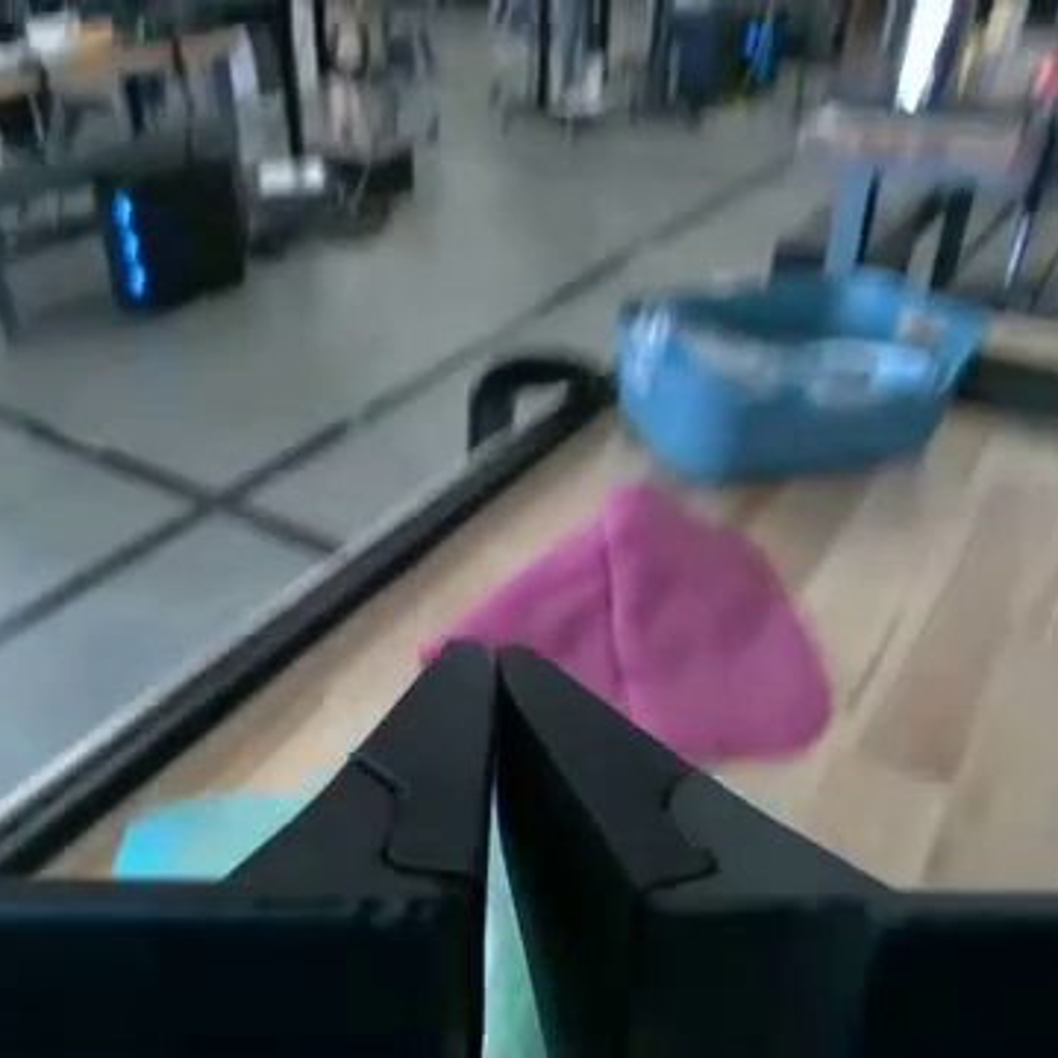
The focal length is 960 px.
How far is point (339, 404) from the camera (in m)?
2.880
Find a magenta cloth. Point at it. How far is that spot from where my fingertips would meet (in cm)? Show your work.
Where the fingertips would meet: pixel (488, 702), depth ~ 11.0 cm
Magenta cloth: pixel (650, 603), depth ~ 47.5 cm
Ahead = object depth - fingertip depth = 47.5 - 11.0 = 36.5 cm
Right of the fingertips ~ 11.5 cm
Down from the fingertips ~ 1.5 cm
Distance = sqrt(ahead**2 + right**2 + down**2) = sqrt(36.5**2 + 11.5**2 + 1.5**2) = 38.3 cm
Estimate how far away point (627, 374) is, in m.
0.623
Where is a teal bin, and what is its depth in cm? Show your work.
Position in the image: (789, 371)
Opposite edges: (622, 393), (973, 354)
Span in pixels = sqrt((973 - 622)**2 + (393 - 354)**2) = 353 px
Physical span ~ 21.0 cm
Depth = focal length * physical span / span in pixels = 960 * 21.0 / 353 = 57.1 cm
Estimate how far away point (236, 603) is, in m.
2.030
